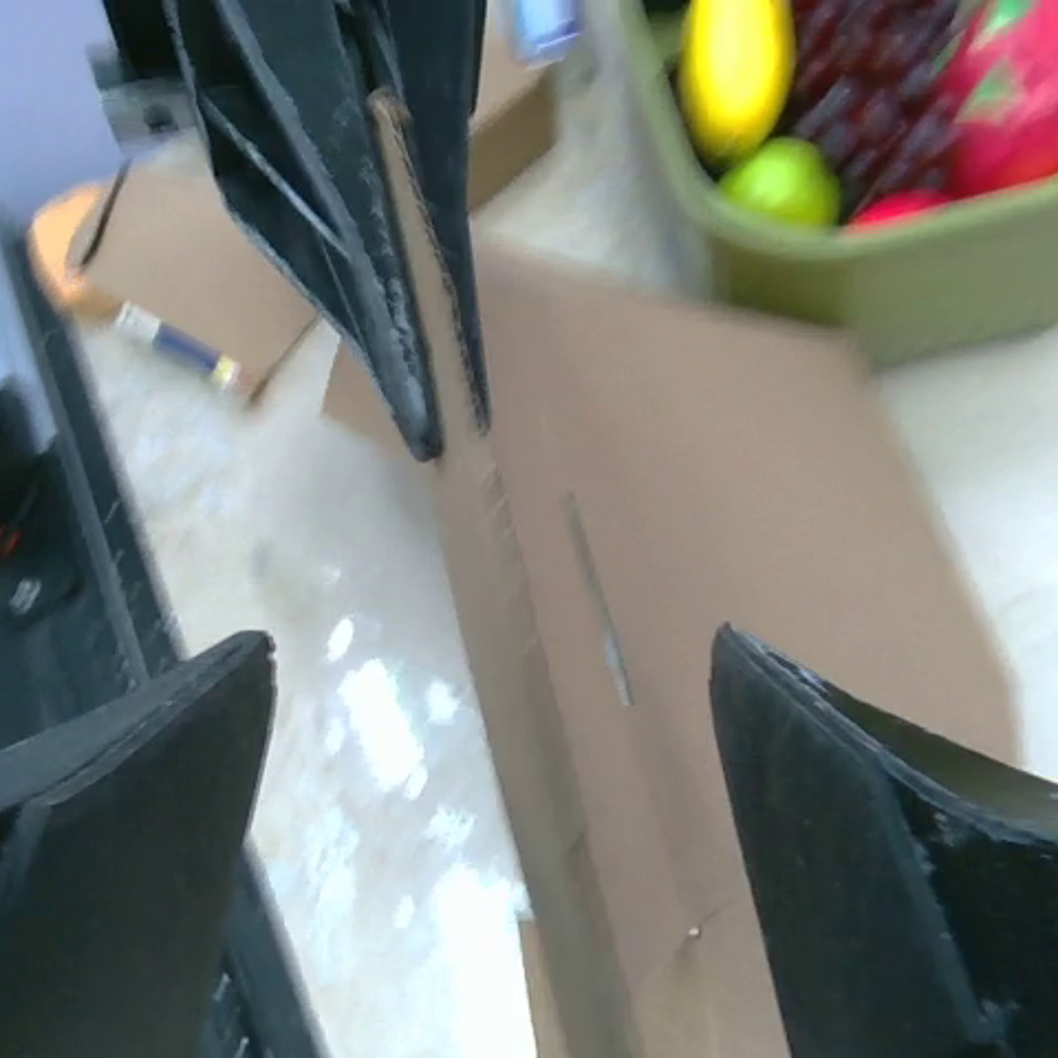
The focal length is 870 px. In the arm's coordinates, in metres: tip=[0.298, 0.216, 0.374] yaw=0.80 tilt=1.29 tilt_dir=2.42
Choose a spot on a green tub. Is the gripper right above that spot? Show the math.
Green tub: at (999, 265)
Going straight down, the gripper lands at: (614, 831)
Gap right in the image: about 0.204 m
Gap up in the image: about 0.238 m
Image right, in the arm's axes = (cos(yaw), sin(yaw)) = (cos(0.80), sin(0.80)) = (0.697, 0.717)
Image up, in the arm's axes = (-sin(yaw), cos(yaw)) = (-0.717, 0.697)
Move = gap right * image right + gap up * image up = 0.204 * (0.697, 0.717) + 0.238 * (-0.717, 0.697) = (-0.028, 0.312) m
Goal = tip + move = (0.298, 0.216) + (-0.028, 0.312) = (0.270, 0.528) m
Distance to move = sqrt((-0.028)^2 + 0.312^2) = 0.313 m
Lined up (within 0.02 m)? 0.313 >= 0.02, so no
